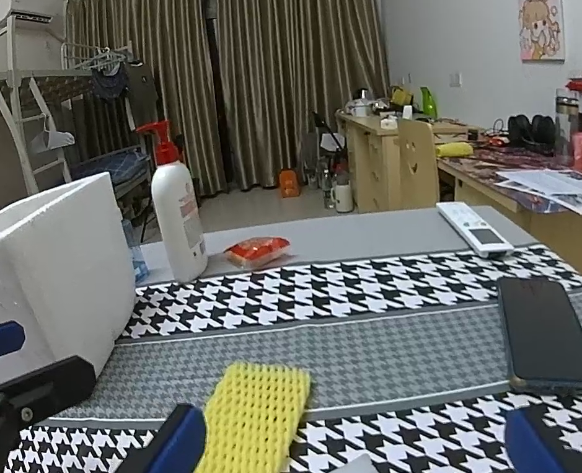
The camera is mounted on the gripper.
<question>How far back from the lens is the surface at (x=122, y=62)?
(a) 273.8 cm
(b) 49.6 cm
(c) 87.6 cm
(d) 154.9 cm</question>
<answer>a</answer>
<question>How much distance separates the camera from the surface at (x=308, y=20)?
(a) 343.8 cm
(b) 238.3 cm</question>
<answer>a</answer>
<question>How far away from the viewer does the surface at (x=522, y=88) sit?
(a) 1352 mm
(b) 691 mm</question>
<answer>a</answer>
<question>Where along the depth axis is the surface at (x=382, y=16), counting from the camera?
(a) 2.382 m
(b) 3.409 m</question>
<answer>b</answer>
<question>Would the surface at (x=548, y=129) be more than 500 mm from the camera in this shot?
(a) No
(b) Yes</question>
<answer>b</answer>
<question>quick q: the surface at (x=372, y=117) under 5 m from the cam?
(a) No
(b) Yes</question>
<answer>b</answer>
